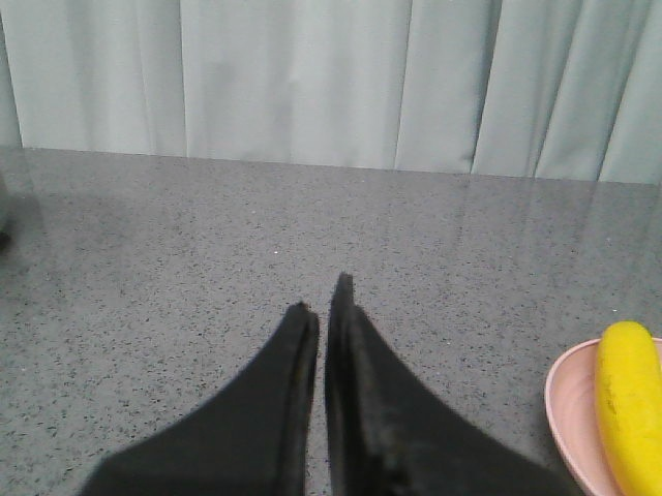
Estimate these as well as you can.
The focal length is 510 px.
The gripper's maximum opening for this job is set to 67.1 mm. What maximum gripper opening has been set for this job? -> The maximum gripper opening has been set to 67.1 mm.
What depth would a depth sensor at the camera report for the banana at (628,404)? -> 30.2 centimeters.
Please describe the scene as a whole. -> A grey, speckled surface extends towards a pale, panelled vertical backdrop. Dark, out-of-focus gripper fingers rise from the bottom of the view, and a pink dish holding an elongated yellow object is partly visible at the right. Part of a grey object also appears at the left edge.
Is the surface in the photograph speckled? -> Yes, the surface is speckled.
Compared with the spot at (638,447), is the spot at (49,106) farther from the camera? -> Yes.
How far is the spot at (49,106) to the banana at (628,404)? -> 80.4 centimeters.
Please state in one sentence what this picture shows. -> The picture shows a speckled grey surface viewed past dark, blurred gripper fingers, with a smooth yellow object resting in a pink dish at the lower right.
